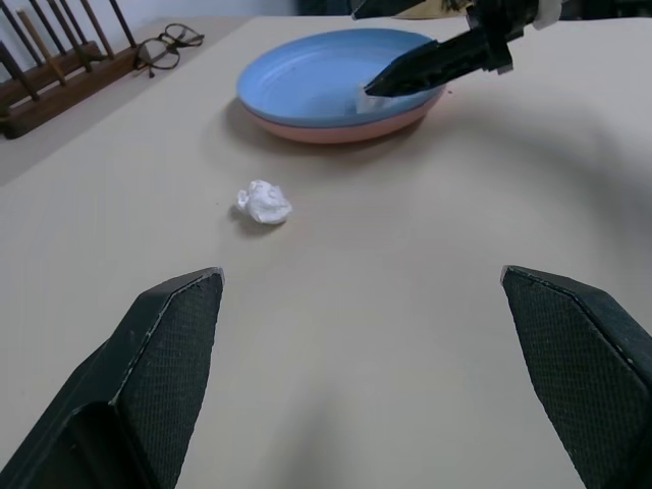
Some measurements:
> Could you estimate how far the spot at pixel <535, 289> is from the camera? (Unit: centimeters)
8.7 cm
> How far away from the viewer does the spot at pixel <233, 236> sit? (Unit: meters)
0.269 m
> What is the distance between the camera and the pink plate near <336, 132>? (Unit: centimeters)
30.3 cm
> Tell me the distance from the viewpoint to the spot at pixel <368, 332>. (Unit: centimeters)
20.4 cm
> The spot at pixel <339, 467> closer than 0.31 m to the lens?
yep
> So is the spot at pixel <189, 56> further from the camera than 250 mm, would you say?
yep
